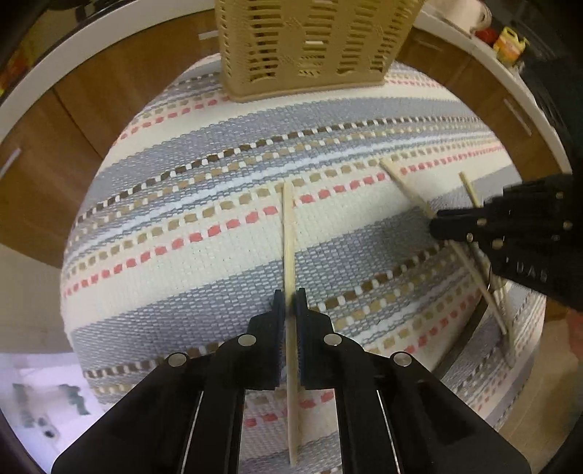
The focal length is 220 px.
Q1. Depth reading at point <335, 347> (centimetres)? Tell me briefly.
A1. Point <335, 347> sits about 7.6 centimetres away.

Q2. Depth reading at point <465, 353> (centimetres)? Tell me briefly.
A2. Point <465, 353> sits about 12.8 centimetres away.

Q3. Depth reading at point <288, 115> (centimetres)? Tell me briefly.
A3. Point <288, 115> sits about 17.2 centimetres away.

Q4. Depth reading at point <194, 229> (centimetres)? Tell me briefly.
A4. Point <194, 229> sits about 13.6 centimetres away.

